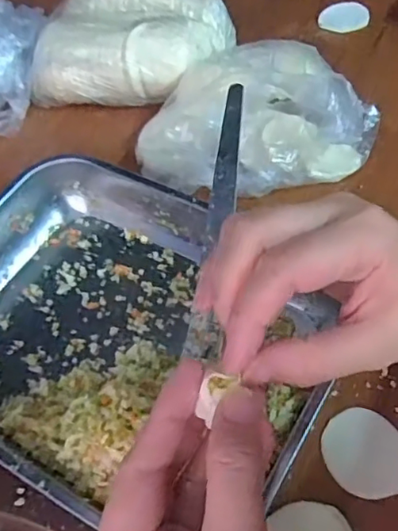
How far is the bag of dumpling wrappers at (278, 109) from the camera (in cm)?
42.6
